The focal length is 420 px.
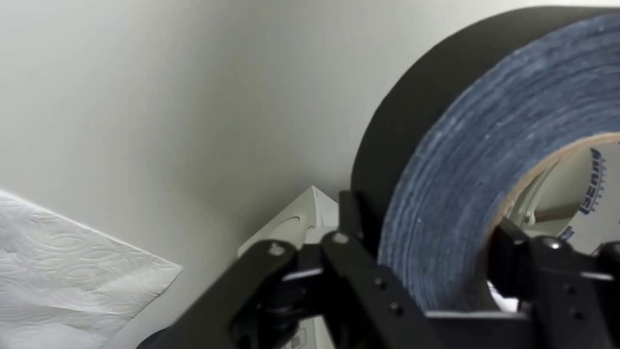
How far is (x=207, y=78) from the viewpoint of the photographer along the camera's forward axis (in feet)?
0.997

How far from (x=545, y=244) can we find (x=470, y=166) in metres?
0.031

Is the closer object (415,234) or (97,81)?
(415,234)

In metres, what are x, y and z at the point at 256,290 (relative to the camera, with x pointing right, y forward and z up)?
(-0.012, 0.101, -0.027)

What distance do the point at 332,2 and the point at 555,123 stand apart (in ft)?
0.664

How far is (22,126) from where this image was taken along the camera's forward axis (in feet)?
1.004

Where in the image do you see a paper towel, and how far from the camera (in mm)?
[49, 286], 399 mm

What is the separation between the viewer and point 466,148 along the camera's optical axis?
0.117 metres

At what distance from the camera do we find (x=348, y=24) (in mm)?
295

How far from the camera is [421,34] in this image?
30.7 cm

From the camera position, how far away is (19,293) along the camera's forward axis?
399 millimetres

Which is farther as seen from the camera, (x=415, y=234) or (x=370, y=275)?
(x=415, y=234)

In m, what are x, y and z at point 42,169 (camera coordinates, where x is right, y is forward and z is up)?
(-0.200, 0.329, 0.004)

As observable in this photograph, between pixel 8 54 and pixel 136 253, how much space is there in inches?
7.54

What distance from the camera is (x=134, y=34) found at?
0.279m

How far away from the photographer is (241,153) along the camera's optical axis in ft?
1.137

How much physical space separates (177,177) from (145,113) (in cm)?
6.1
